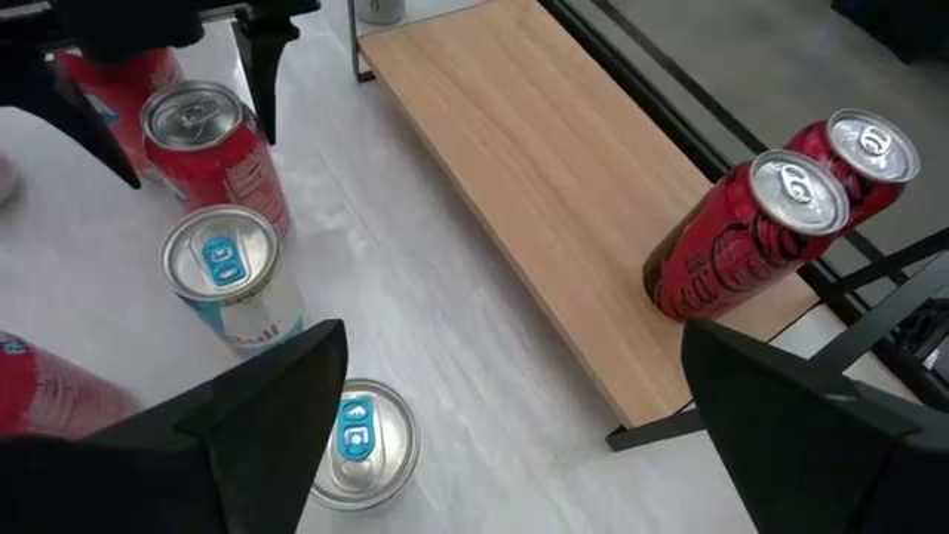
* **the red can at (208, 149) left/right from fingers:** Left: 16 centimetres.
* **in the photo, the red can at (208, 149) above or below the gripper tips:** Above.
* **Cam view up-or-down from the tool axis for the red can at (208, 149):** Up.
